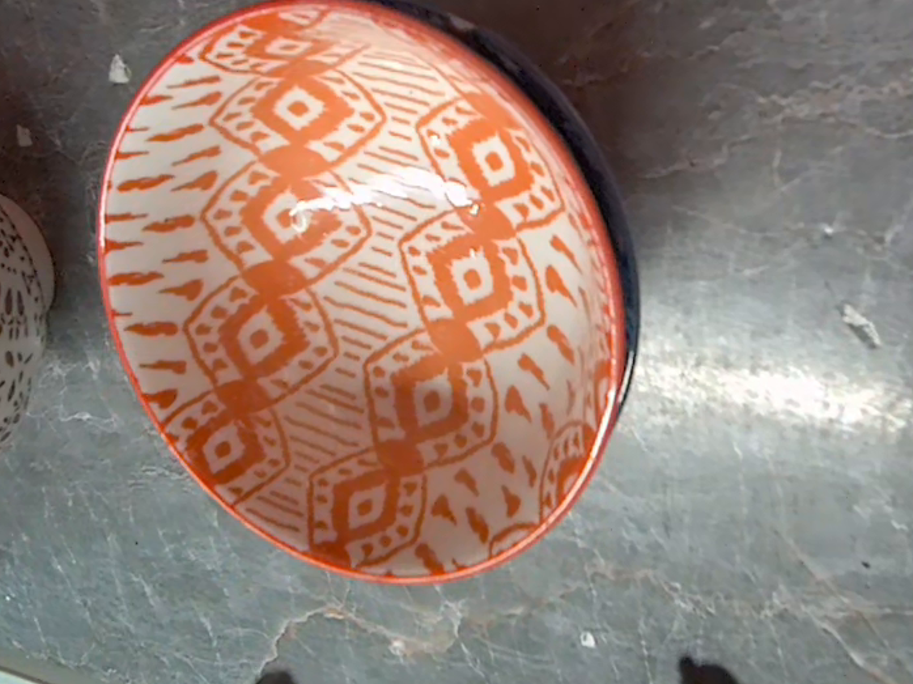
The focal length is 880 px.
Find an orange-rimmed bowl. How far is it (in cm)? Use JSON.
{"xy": [360, 262], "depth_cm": 23.0}
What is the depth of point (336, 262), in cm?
23.0
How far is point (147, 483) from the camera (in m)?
0.32
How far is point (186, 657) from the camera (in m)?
0.34
